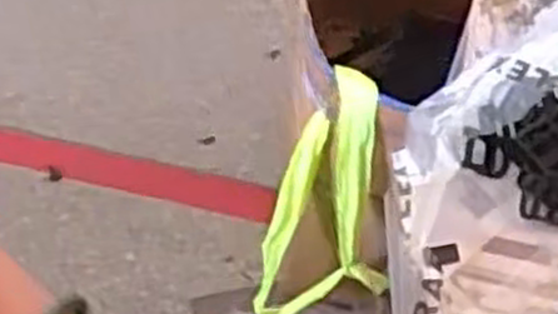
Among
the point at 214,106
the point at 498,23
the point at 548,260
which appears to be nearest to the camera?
the point at 548,260

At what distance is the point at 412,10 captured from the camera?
1495mm

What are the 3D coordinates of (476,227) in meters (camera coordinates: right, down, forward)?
(0.115, 0.041, 0.584)

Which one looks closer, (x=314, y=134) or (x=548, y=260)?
(x=548, y=260)

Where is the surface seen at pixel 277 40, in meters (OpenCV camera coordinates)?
(-0.004, -0.186, 1.547)

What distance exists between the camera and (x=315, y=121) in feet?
3.196

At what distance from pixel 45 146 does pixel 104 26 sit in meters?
0.240

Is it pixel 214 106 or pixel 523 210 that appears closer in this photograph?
pixel 523 210

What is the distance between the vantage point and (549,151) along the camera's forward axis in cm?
59.3

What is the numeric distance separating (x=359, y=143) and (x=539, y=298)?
1.358 ft

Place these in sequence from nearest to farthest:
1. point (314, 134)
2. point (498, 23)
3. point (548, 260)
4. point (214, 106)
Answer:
1. point (548, 260)
2. point (498, 23)
3. point (314, 134)
4. point (214, 106)

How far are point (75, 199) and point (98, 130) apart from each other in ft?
0.387

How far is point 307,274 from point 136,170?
1.163 feet

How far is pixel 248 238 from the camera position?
1381 mm

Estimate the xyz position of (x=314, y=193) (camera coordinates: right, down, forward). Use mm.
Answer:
(39, 40, 1075)

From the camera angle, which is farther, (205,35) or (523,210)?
(205,35)

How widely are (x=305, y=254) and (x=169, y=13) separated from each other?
0.556m

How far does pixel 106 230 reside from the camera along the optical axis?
138.8cm

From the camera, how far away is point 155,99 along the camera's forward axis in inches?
58.33

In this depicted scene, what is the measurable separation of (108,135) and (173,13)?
0.846 feet

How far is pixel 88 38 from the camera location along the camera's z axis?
60.48 inches

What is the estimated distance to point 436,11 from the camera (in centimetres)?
148.4

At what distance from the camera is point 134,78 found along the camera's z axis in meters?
1.508
